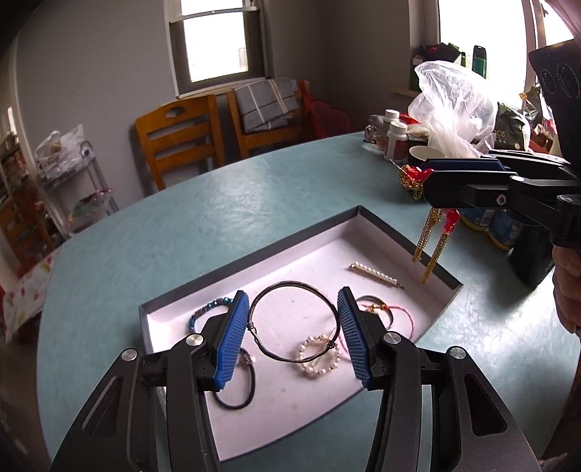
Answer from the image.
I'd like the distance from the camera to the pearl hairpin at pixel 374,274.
~254 millimetres
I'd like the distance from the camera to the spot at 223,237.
~332 millimetres
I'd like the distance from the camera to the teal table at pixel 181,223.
~366 millimetres
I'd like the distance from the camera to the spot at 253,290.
~255 millimetres
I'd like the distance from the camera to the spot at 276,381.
~176 millimetres
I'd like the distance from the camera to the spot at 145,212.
~407 millimetres
